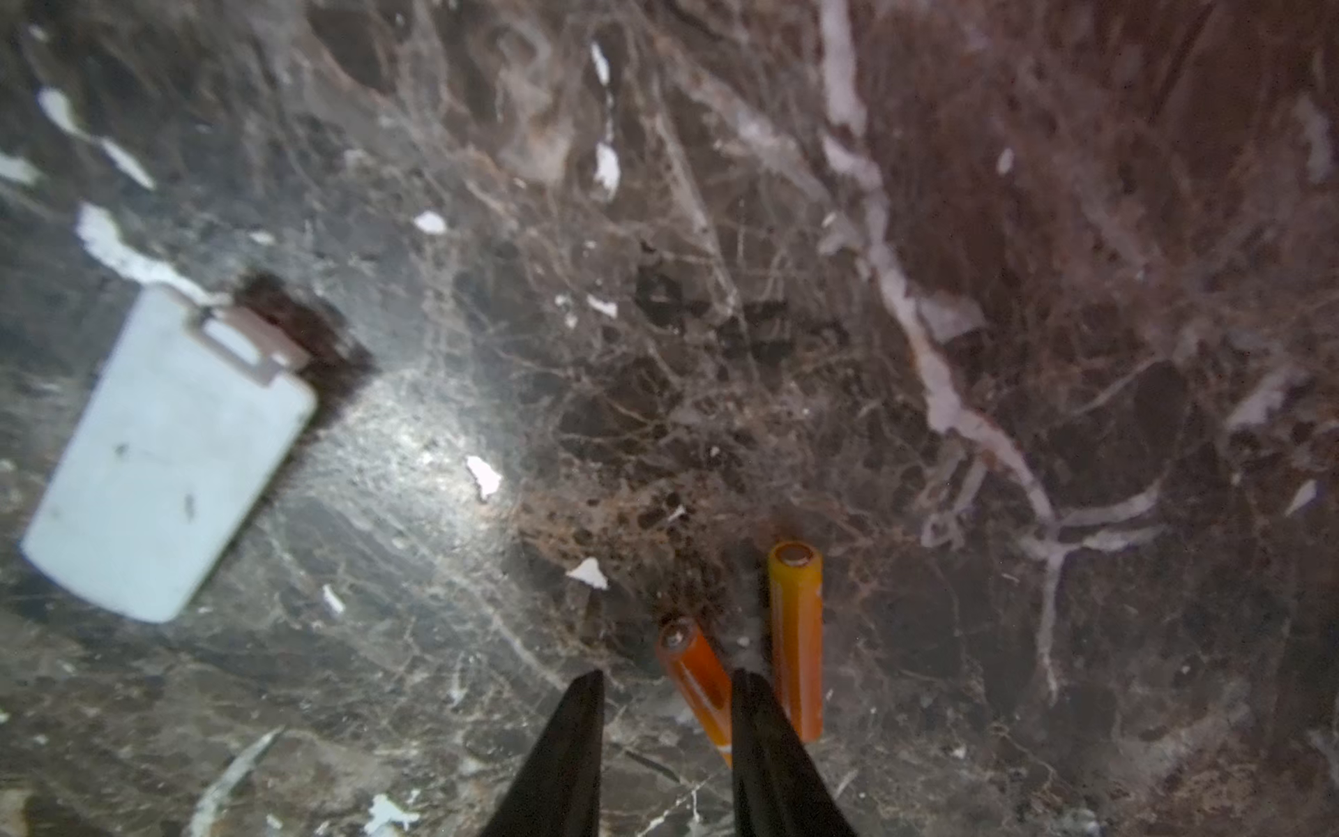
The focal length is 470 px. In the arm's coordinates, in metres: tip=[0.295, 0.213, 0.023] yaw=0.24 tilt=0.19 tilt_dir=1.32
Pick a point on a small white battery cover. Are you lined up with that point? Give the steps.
Small white battery cover: pixel (165, 458)
Spot straight below the gripper: (655, 667)
Error right in the image ~ -0.078 m
Error up in the image ~ 0.050 m
Image right, in the arm's axes = (cos(yaw), sin(yaw)) = (cos(0.24), sin(0.24)) = (0.971, 0.238)
Image up, in the arm's axes = (-sin(yaw), cos(yaw)) = (-0.238, 0.971)
Move = error right * image right + error up * image up = -0.078 * (0.971, 0.238) + 0.050 * (-0.238, 0.971) = (-0.088, 0.030) m
New position = tip + move = (0.295, 0.213) + (-0.088, 0.030) = (0.207, 0.243) m
Length of the move = sqrt((-0.088)**2 + 0.030**2) = 0.093 m
Lined up (within 0.02 m)? 0.093 >= 0.02, so no
